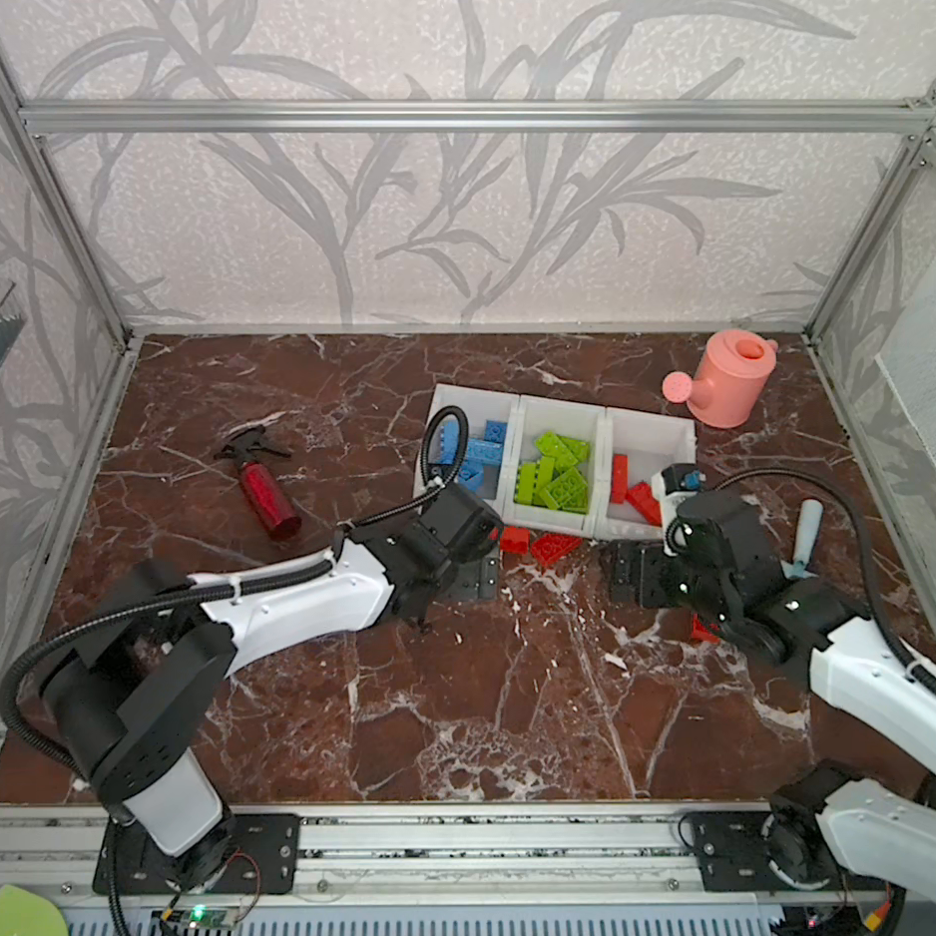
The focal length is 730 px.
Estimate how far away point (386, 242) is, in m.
1.143
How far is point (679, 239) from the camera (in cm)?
114.6
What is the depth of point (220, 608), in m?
0.497
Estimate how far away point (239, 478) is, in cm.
101.4
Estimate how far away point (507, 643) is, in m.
0.896
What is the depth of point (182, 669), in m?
0.493
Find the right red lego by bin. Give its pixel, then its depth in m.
(548, 550), 0.953 m
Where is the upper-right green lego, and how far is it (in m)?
(551, 444), 1.058 m
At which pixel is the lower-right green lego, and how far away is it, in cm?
(546, 495), 96.8 cm
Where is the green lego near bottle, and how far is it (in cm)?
(527, 473), 101.7 cm
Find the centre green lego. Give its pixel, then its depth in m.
(570, 491), 0.982 m
